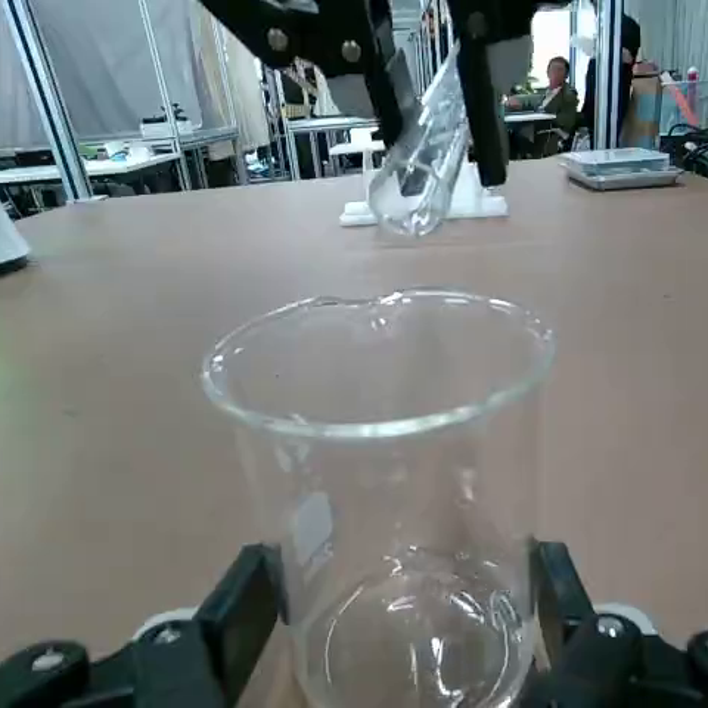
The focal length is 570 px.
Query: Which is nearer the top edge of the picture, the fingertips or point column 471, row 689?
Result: The fingertips.
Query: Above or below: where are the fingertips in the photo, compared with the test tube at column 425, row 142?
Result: Below.
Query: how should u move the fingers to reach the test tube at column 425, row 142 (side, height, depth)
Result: Right by 0.1 centimetres; up by 13.4 centimetres; forward by 9.9 centimetres.
